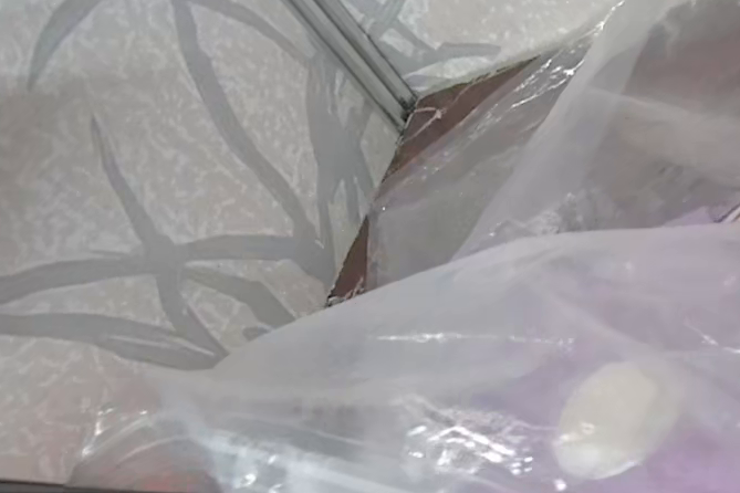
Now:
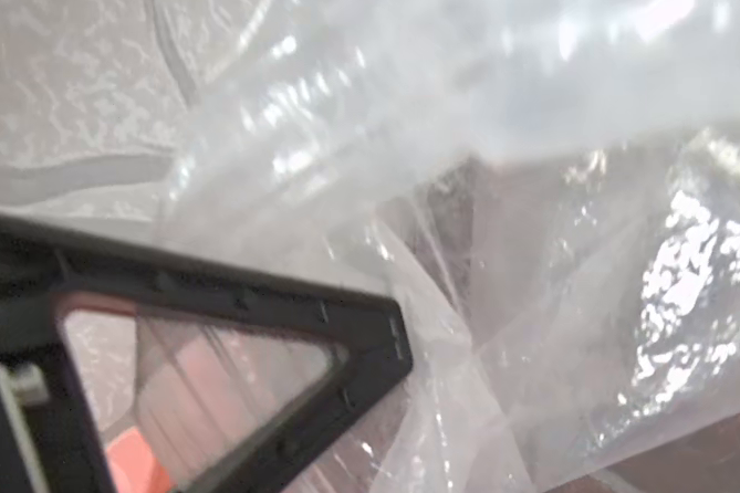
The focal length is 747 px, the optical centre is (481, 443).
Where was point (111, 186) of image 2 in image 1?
[63, 286]
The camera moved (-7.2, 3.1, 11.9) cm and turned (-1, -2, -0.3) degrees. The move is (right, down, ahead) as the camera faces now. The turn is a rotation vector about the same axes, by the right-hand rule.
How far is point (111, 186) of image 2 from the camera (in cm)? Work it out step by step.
Same point in image 1: (63, 286)
Lens distortion: small, but non-square pixels can throw off triangulation
Depth ≈ 51.2 cm
